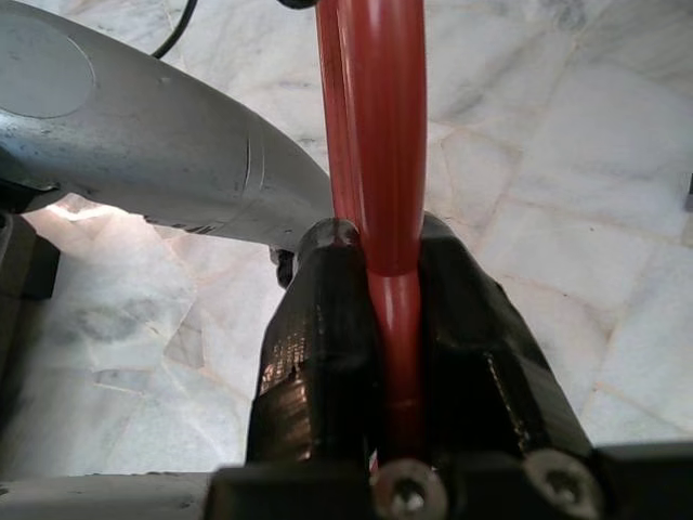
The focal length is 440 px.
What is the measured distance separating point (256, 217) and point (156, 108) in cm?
9.3

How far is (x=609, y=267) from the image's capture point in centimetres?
74.5

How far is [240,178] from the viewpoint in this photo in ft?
0.859

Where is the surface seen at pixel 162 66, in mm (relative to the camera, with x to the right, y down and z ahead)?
(-101, -101, 235)

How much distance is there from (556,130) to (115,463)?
3.540ft

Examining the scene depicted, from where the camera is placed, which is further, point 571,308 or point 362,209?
point 571,308

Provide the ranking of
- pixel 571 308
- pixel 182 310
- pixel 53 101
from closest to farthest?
pixel 53 101 → pixel 571 308 → pixel 182 310

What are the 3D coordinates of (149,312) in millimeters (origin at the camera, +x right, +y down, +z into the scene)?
(-426, 127, 932)

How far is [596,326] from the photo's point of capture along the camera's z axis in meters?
0.715

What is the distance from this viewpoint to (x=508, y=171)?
84.1 cm

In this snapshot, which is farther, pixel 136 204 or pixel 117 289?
pixel 117 289

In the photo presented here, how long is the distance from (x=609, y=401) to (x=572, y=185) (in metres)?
0.383

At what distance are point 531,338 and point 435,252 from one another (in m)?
0.019

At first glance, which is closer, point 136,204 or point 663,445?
point 663,445

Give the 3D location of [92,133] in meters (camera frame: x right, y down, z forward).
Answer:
(-0.122, -0.057, 0.206)

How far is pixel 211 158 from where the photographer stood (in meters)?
0.244

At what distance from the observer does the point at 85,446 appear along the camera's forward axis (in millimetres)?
864

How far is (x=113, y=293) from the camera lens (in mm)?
971

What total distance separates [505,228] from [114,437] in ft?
2.831

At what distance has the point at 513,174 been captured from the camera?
32.94 inches

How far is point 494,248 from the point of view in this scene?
2.608 ft

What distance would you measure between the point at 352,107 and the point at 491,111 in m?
0.918

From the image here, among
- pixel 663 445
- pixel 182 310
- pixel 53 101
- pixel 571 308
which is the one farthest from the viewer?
pixel 182 310
